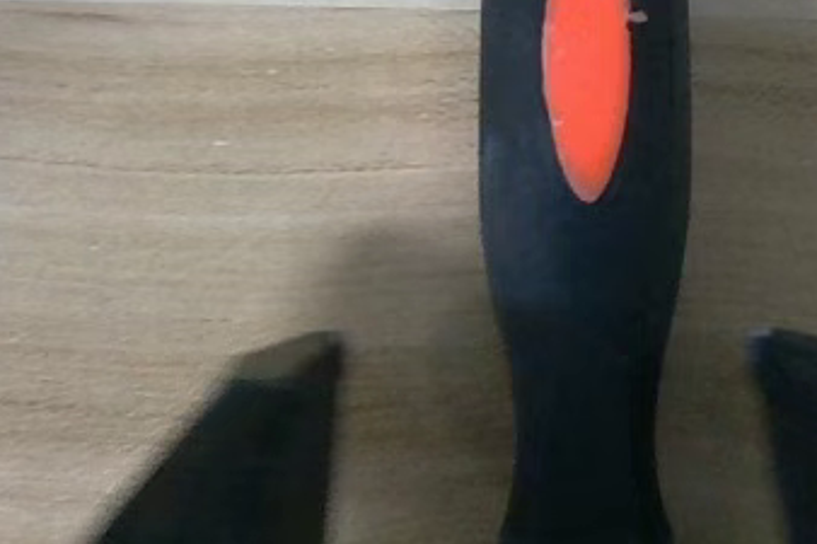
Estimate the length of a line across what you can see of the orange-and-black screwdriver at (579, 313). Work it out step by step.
True span ≈ 1.9 cm
Edge pixels: (496, 312), (670, 315)
Span in pixels = √((670 - 496)² + (315 - 312)²) = 174 px
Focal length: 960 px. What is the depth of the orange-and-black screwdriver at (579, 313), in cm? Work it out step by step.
Depth = focal length · true span / span in pixels = 960 · 1.9 / 174 = 10.5 cm
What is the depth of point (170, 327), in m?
0.126
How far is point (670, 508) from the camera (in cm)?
11.3
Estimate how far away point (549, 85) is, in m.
0.106
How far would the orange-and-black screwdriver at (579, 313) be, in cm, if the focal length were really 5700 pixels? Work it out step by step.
Depth = focal length · true span / span in pixels = 5700 · 1.9 / 174 = 62.2 cm
